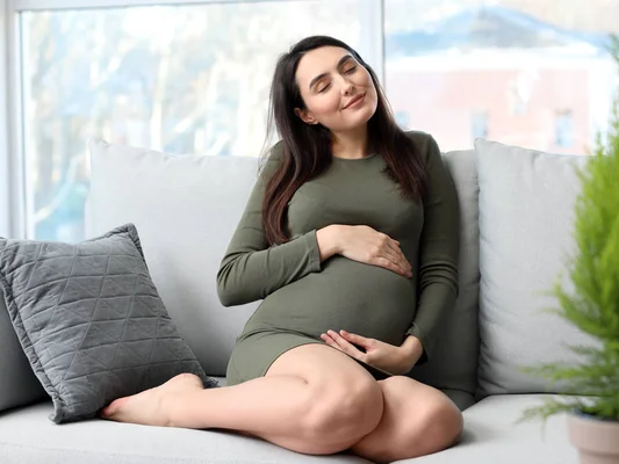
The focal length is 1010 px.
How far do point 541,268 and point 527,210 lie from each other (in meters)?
0.13

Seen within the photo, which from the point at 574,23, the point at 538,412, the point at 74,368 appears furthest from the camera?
the point at 574,23

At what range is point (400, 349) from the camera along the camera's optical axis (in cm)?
210

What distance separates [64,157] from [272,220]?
147cm

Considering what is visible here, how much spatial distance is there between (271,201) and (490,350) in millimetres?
599

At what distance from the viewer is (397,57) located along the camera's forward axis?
10.5 ft

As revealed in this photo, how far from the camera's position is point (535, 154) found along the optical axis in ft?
7.65

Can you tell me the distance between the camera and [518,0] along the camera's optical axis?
10.1ft

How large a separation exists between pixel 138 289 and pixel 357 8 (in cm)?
138

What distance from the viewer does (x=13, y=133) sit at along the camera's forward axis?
349cm

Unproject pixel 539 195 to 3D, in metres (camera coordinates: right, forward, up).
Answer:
(0.51, 2.25, 0.08)

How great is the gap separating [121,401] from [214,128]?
1.48 m

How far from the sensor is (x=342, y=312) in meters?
2.13

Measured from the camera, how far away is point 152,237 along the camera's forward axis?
245 centimetres

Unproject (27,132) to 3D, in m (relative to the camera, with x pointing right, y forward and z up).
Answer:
(-0.99, 3.52, 0.35)

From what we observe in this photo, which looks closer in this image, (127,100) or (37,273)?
(37,273)

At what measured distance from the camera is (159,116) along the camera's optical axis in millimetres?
3391

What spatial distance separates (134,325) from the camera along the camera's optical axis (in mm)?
2177

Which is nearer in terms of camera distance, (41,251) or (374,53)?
(41,251)

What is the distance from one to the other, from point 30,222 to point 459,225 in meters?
1.77

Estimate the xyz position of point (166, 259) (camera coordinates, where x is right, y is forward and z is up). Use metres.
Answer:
(-0.35, 2.43, -0.07)

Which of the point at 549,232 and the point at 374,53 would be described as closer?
the point at 549,232

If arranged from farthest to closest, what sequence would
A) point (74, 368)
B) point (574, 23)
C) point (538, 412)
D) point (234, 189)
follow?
point (574, 23)
point (234, 189)
point (74, 368)
point (538, 412)
